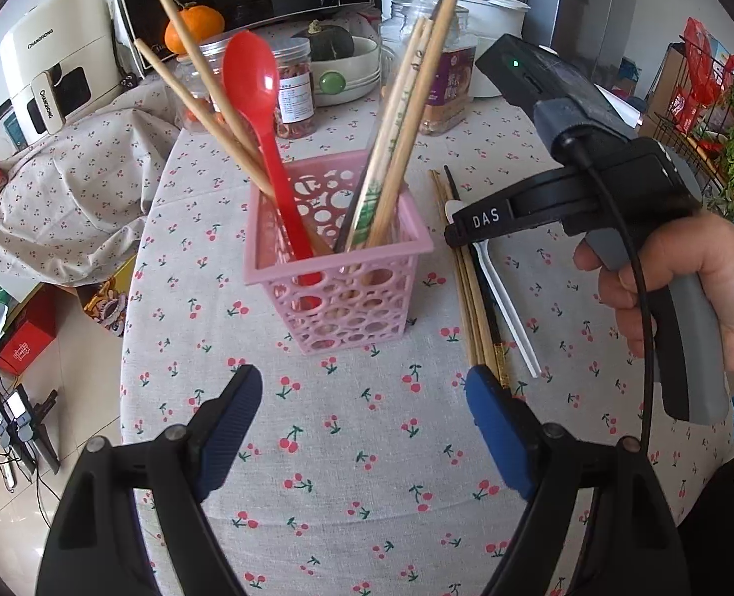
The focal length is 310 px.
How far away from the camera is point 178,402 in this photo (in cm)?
17.9

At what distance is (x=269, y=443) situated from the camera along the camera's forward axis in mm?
169

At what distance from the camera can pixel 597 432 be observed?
15.8 centimetres

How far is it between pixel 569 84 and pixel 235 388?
0.571 ft

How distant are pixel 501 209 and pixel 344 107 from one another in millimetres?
333

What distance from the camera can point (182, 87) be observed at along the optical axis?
0.101 metres

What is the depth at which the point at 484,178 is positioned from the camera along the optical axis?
286 mm

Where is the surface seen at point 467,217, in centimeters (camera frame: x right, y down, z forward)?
(5.3, -4.1, 14.9)

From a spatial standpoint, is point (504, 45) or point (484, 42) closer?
point (504, 45)

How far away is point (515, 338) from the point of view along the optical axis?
19.9 cm

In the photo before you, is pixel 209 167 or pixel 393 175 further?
pixel 209 167

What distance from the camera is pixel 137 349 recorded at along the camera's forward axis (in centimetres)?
19.8

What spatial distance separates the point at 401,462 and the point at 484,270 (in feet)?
0.494

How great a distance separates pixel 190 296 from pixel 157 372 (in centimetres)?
6.9

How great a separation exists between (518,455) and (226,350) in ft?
0.635

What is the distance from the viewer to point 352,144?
1.022 ft

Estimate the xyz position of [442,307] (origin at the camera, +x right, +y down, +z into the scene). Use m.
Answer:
(0.054, 0.007, 0.214)

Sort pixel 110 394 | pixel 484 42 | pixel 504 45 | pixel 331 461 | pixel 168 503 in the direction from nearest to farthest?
1. pixel 168 503
2. pixel 504 45
3. pixel 331 461
4. pixel 484 42
5. pixel 110 394

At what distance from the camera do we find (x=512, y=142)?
323 millimetres

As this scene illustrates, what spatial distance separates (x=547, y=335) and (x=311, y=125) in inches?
12.97

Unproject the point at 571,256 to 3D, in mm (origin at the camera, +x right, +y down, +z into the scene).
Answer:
(188, -36, 234)

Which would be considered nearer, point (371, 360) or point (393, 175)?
point (393, 175)

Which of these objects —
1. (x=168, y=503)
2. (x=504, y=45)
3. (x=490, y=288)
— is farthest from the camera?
(x=490, y=288)
